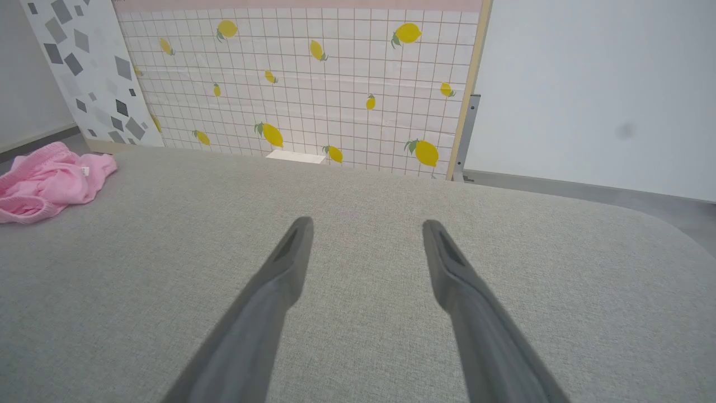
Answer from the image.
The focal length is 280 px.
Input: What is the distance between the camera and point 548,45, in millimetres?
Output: 865
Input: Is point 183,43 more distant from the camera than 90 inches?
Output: No
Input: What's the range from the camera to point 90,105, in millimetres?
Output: 1228
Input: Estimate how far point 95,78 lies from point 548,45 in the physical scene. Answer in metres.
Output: 1.768
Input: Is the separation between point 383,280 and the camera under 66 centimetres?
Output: Yes
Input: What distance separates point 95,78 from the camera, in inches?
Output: 44.7
